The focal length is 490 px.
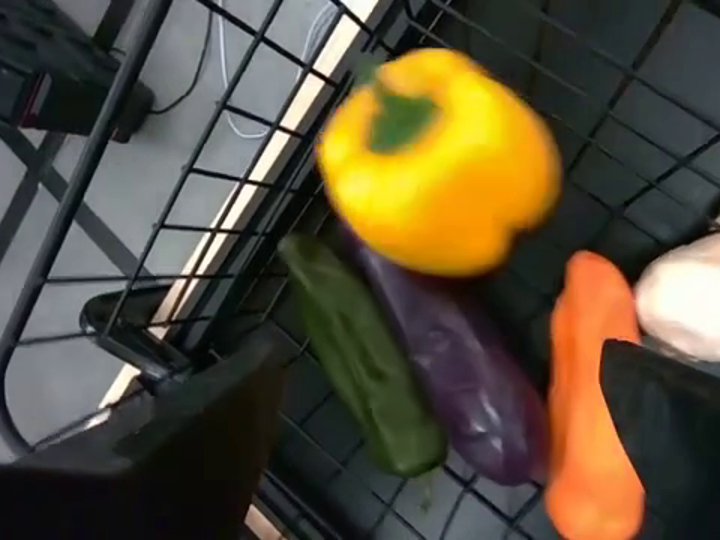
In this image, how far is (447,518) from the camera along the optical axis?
0.804 ft

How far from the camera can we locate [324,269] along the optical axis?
0.715ft

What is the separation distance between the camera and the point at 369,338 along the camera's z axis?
21.1 cm

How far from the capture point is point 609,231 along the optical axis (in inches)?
8.05

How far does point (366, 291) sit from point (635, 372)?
137mm

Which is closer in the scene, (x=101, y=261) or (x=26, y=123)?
(x=26, y=123)

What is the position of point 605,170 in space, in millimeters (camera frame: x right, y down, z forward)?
(106, -43, 202)

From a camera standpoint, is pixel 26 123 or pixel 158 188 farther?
pixel 158 188

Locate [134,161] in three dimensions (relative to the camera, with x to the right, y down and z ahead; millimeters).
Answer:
(-582, -282, 1310)

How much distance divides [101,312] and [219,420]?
24.0cm

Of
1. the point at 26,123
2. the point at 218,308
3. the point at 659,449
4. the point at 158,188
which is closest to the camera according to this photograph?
the point at 659,449

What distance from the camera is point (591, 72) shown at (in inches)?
7.91

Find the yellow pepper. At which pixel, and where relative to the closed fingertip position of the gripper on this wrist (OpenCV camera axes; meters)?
[438,159], offset (0.006, -0.055, 0.043)

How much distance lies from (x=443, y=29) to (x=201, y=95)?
110.6 centimetres

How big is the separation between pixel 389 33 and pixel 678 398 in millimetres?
194

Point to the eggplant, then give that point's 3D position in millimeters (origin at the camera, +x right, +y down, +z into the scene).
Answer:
[464, 381], at (43, 45, 194)

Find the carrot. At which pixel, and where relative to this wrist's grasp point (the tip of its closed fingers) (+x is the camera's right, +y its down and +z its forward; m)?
[587,393], offset (0.066, 0.027, 0.067)

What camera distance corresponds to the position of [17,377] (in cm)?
160.7

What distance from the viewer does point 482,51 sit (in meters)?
0.217

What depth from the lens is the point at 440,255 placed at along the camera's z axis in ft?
0.566
